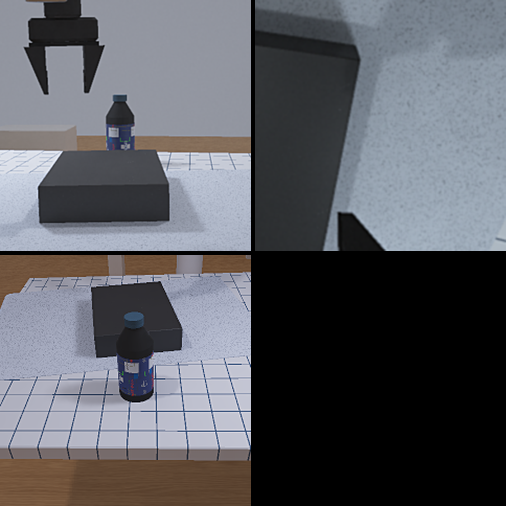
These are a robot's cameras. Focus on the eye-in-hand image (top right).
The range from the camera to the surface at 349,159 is 12.8 in.
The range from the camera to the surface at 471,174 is 13.9 in.
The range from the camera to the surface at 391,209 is 14.2 in.
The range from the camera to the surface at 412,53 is 11.4 in.
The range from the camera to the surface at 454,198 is 14.3 in.
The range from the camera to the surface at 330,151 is 10.3 in.
